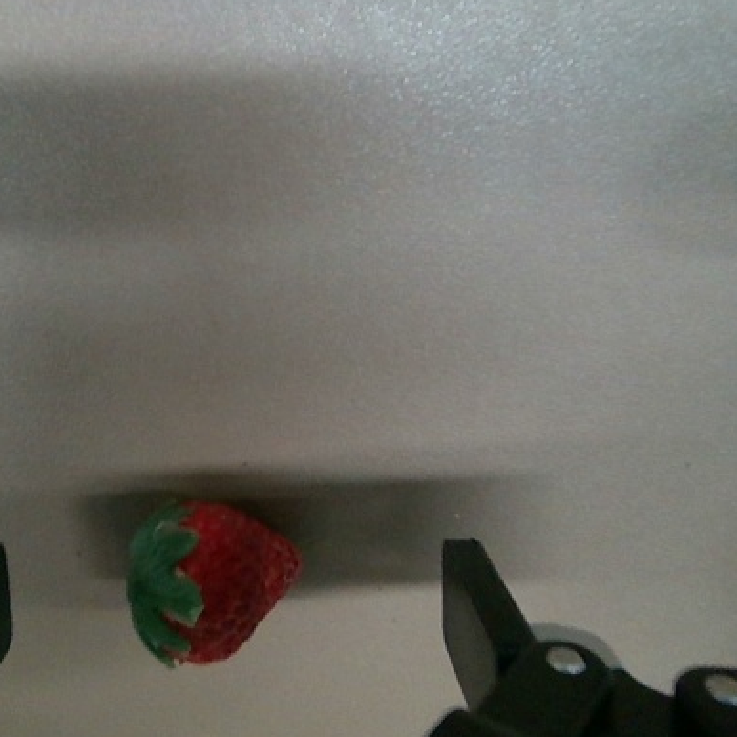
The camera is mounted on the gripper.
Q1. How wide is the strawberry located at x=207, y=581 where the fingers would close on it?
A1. around 3.0 centimeters

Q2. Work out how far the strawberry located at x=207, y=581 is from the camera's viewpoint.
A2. around 14.4 centimeters

